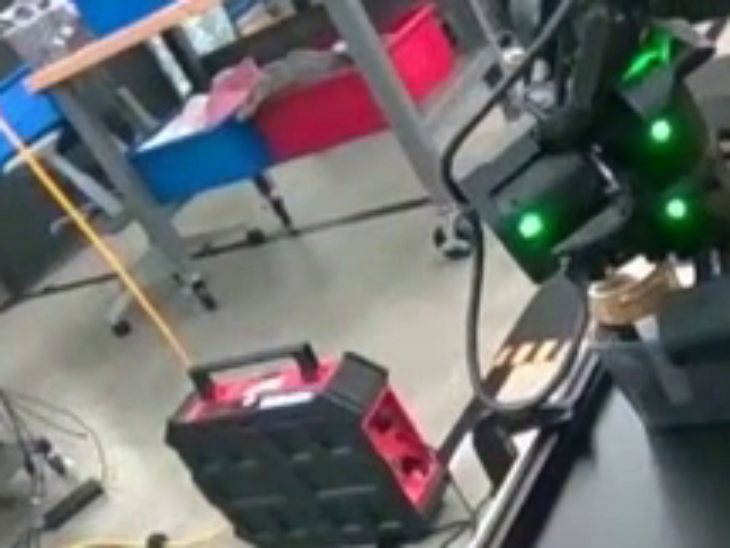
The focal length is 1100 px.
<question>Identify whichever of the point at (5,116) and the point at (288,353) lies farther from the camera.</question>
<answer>the point at (5,116)</answer>
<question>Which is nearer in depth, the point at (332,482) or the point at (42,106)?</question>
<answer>the point at (332,482)</answer>
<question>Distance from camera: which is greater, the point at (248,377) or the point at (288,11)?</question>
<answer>the point at (288,11)</answer>
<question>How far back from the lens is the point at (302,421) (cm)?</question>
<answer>215 centimeters</answer>
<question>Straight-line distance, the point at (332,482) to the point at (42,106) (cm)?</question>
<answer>208 centimeters</answer>
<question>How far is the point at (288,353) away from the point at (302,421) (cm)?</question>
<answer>17 centimeters</answer>
